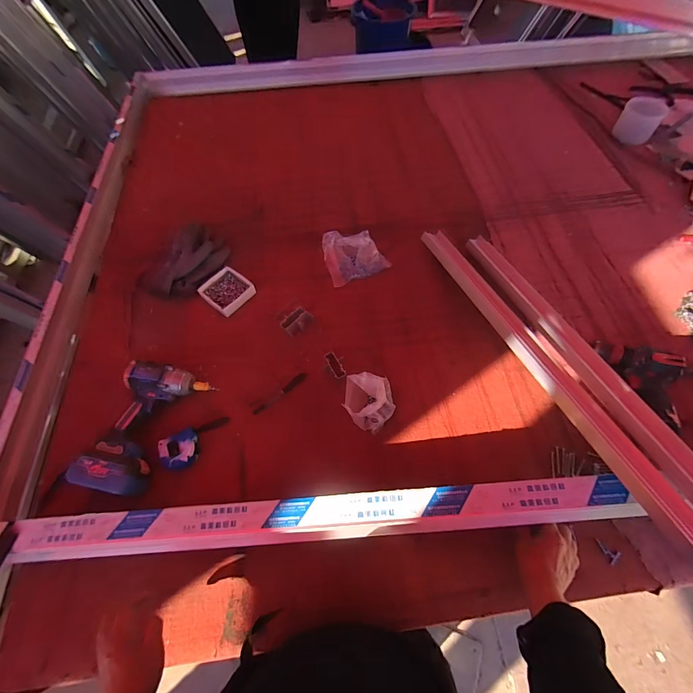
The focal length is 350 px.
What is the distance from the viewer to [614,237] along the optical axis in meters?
0.96

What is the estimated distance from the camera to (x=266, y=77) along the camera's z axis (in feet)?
4.90

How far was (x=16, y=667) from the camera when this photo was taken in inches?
21.71

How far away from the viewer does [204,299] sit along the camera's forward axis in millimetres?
862

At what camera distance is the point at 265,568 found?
610mm

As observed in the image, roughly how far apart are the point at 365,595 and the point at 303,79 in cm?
183.4

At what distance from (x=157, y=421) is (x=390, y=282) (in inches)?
23.66

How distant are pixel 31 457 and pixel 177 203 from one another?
70.6cm

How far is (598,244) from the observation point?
37.24 inches

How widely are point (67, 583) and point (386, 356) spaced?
0.68m

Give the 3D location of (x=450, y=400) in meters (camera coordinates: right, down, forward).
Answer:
(0.215, 0.112, 0.730)

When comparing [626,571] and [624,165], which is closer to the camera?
[626,571]

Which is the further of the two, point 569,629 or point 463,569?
point 463,569

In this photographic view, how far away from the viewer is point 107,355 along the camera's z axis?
806 mm

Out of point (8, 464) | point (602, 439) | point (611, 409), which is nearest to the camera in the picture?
point (602, 439)

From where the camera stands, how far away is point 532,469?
2.181 feet

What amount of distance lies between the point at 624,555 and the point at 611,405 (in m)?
0.25

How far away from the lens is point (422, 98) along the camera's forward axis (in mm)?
1294

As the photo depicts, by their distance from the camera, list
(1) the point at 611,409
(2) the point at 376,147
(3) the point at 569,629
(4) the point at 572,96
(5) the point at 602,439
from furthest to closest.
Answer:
(4) the point at 572,96
(2) the point at 376,147
(1) the point at 611,409
(5) the point at 602,439
(3) the point at 569,629

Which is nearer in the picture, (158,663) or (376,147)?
(158,663)

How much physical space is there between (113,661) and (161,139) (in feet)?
4.49

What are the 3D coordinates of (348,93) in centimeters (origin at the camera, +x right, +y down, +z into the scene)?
(1.0, -102.3, 143.2)

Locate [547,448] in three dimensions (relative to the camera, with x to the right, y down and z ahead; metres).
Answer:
(0.386, 0.196, 0.681)
